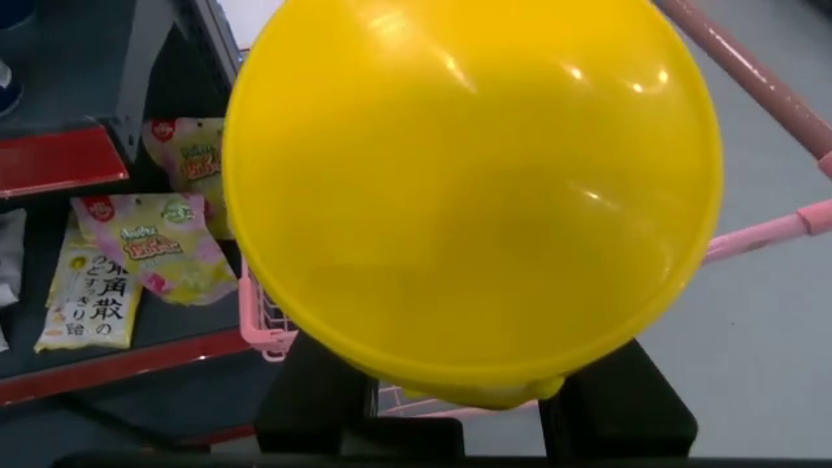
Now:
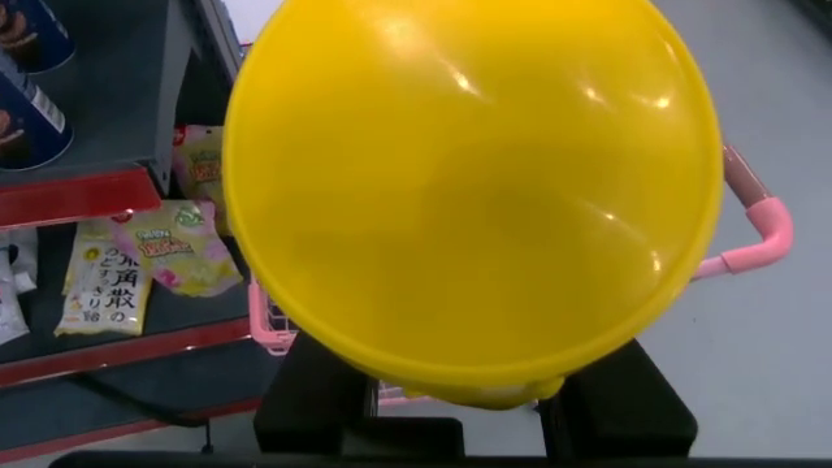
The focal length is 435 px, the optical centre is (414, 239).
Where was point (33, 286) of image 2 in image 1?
[14, 300]
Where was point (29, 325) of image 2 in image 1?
[9, 342]
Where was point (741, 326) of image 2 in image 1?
[787, 330]
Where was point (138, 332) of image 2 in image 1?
[126, 345]
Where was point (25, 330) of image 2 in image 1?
[4, 347]
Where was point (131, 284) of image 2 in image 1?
[120, 293]
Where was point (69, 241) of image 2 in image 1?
[55, 250]
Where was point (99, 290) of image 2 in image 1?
[84, 300]
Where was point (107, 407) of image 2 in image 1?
[101, 436]
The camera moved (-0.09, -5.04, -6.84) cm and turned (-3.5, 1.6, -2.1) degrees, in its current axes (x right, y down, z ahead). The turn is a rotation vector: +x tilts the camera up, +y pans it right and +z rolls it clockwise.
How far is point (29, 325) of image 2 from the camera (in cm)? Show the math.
Same point in image 1: (9, 342)
Lens distortion: small
Without the rotation = (9, 342) rotated by (3.5, -1.6, 2.1) degrees = (-12, 301)
Disparity in x = -12 - 29 = -41 px
Pixels from centre = -12 - 414 = -426 px
Depth = (focal length * move right - pixels from centre * move ahead) / disparity = (435 * (-0.09) - (-426) * (-6.84)) / (-41) = (-39.15 - 2913.84) / (-41) = -2952.99 / (-41) = 72.0 cm
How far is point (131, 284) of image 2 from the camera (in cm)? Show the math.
Same point in image 1: (120, 293)
Lens distortion: small
Without the rotation = (120, 293) rotated by (3.5, -1.6, 2.1) degrees = (102, 256)
Disparity in x = 102 - 131 = -29 px
Pixels from centre = 102 - 414 = -312 px
Depth = (focal length * move right - pixels from centre * move ahead) / disparity = (435 * (-0.09) - (-312) * (-6.84)) / (-29) = (-39.15 - 2134.08) / (-29) = -2173.23 / (-29) = 74.9 cm
